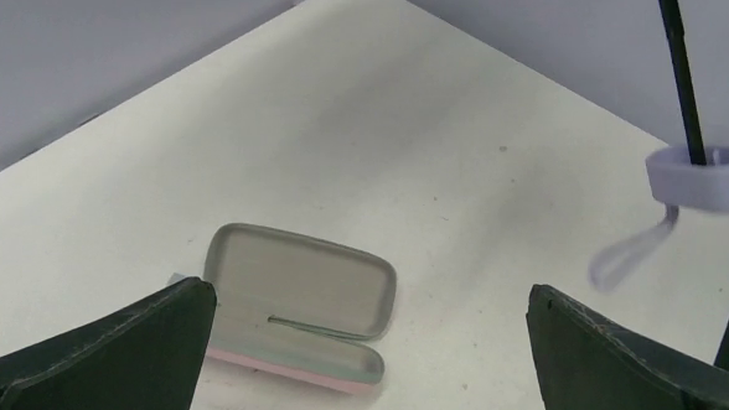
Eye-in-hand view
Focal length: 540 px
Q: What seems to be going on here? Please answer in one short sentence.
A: A gripper seems to be held open over a pale surface with a shallow tray-like object on it, though the exact task isn't clear.
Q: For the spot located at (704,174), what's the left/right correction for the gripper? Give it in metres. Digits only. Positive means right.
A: +0.160
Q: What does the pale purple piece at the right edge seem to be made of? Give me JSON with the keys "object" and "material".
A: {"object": "pale purple piece", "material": "probably plastic"}
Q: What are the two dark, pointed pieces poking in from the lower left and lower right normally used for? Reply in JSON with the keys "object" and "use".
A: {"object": "gripper fingers", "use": "grasping and holding things"}
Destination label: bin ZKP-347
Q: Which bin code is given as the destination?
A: ZKP-347
